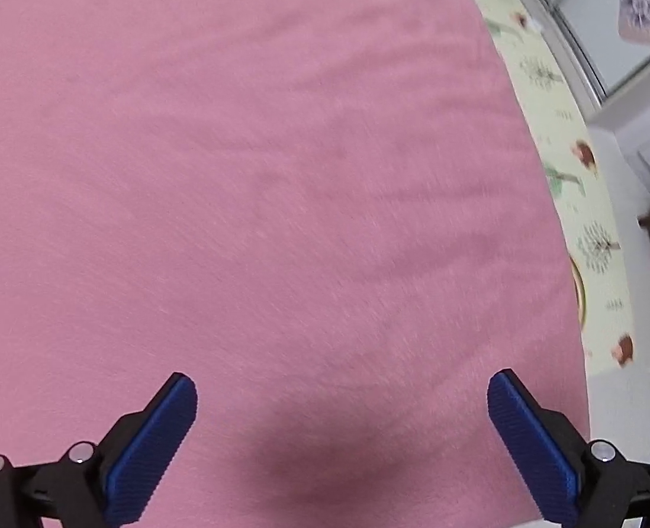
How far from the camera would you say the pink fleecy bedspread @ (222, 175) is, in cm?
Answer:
33.9 cm
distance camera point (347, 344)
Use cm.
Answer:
31.4 cm
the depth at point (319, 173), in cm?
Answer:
35.2 cm
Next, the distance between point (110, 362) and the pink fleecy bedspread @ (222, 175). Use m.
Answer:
0.208 m
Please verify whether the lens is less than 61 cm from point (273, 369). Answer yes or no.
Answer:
yes
